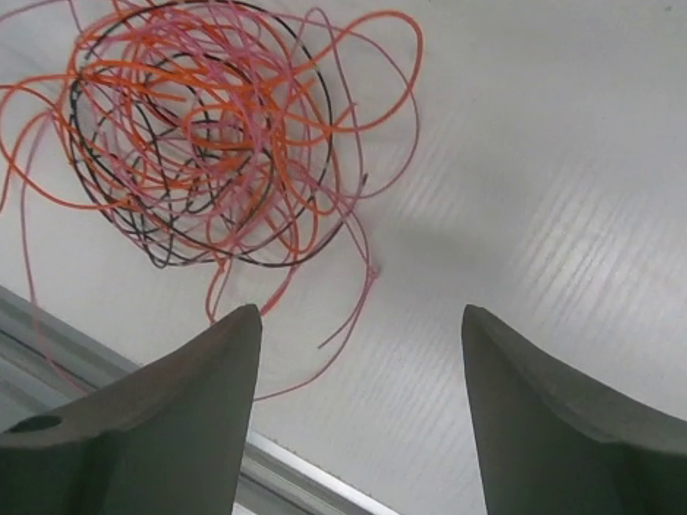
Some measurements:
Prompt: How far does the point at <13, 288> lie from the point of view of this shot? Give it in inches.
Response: 12.6 in

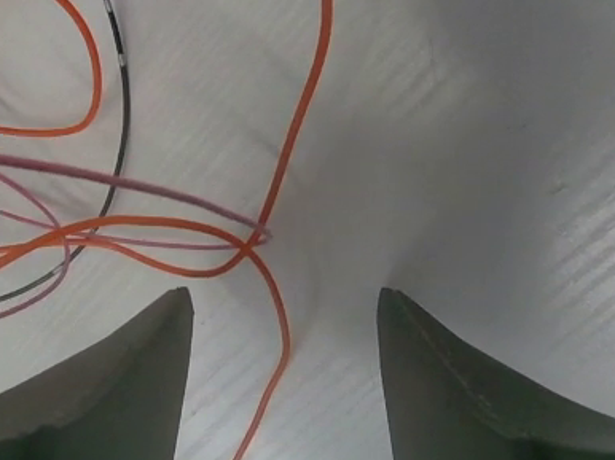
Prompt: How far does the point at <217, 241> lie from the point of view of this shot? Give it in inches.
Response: 6.3 in

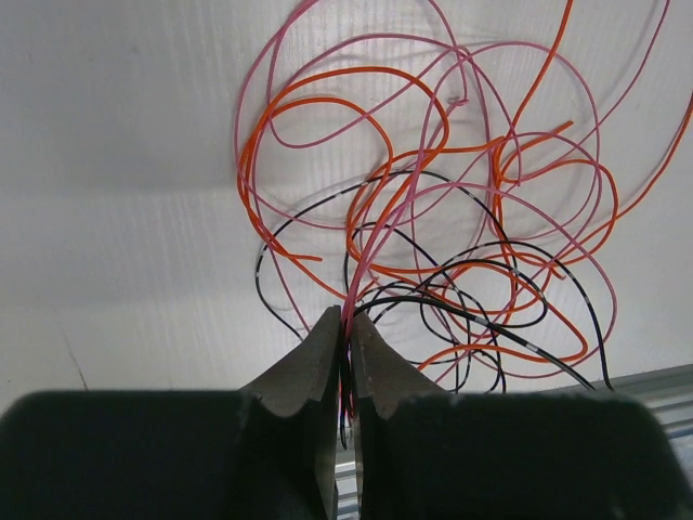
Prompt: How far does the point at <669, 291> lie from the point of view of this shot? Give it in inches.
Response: 11.1 in

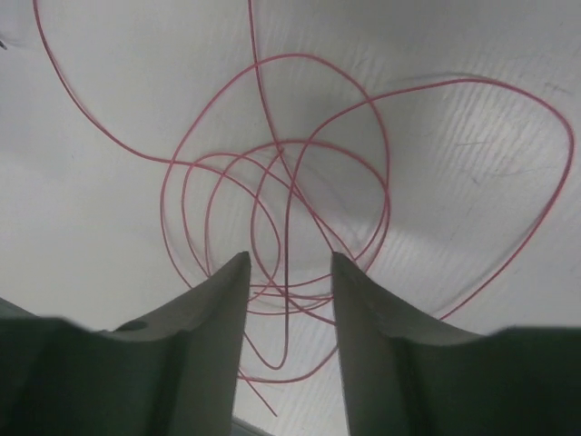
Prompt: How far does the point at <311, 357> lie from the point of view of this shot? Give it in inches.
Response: 8.7 in

